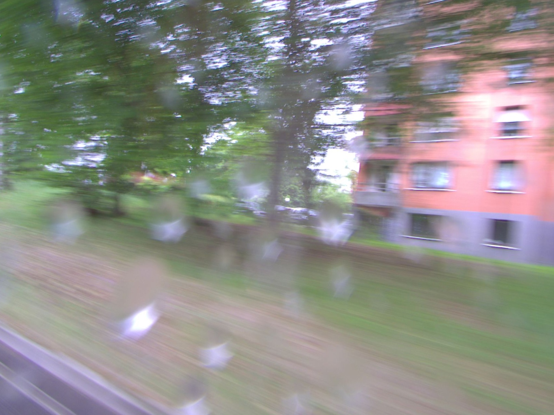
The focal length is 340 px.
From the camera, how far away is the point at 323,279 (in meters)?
5.19

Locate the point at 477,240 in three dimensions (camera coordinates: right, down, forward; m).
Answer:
(10.27, 1.63, 17.58)

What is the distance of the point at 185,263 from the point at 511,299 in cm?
476

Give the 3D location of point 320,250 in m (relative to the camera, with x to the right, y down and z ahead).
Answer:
(0.95, 0.92, 7.57)

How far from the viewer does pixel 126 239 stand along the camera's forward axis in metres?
7.17

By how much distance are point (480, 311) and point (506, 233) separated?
15.6 m

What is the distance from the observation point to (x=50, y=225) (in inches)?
320

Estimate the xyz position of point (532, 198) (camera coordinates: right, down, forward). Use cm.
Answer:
(1218, -42, 1650)

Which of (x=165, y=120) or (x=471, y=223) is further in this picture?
(x=471, y=223)

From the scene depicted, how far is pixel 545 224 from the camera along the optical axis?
18.3 m

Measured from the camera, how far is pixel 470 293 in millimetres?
4976

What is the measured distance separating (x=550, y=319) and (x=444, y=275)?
85.6 inches

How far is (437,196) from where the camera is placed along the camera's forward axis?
1897cm

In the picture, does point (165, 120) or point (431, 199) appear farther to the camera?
point (431, 199)

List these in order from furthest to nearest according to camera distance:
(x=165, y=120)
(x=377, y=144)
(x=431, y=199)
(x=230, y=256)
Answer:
1. (x=431, y=199)
2. (x=165, y=120)
3. (x=230, y=256)
4. (x=377, y=144)

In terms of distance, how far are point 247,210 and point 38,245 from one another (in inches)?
771

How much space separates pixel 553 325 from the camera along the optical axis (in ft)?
11.9

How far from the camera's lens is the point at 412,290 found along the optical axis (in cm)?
500

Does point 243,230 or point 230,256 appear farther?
point 243,230

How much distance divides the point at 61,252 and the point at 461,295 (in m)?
6.43

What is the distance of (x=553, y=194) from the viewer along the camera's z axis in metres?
18.3

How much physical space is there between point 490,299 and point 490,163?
1570cm

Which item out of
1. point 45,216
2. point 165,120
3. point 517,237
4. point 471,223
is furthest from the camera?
point 471,223
